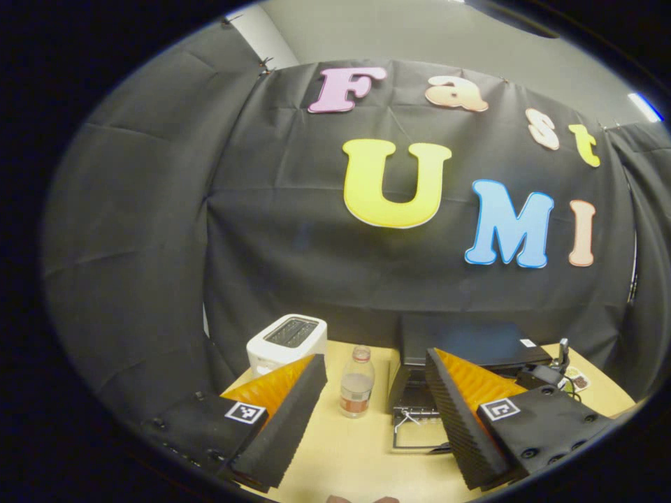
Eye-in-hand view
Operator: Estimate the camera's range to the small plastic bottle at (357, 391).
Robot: It's about 33.4 cm away.
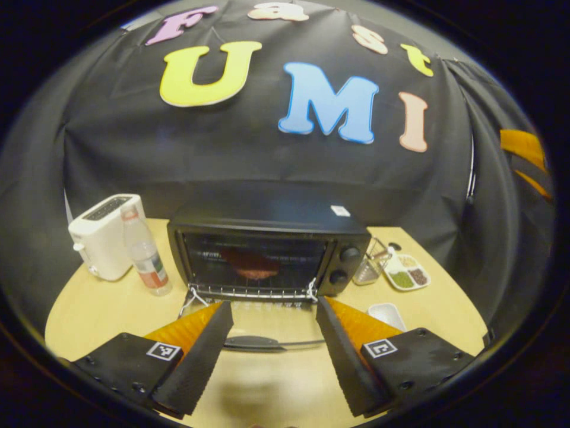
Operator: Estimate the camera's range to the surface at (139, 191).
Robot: It's about 55.3 cm away.
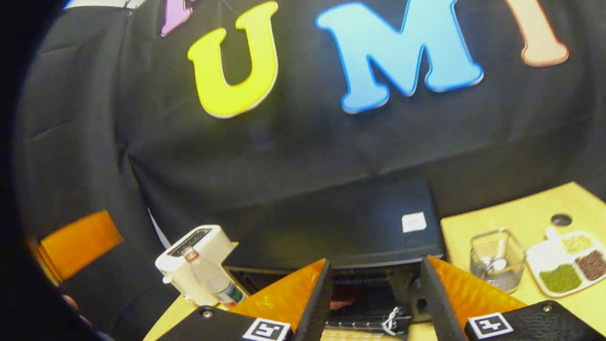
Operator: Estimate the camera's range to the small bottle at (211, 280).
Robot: It's about 40.1 cm away.
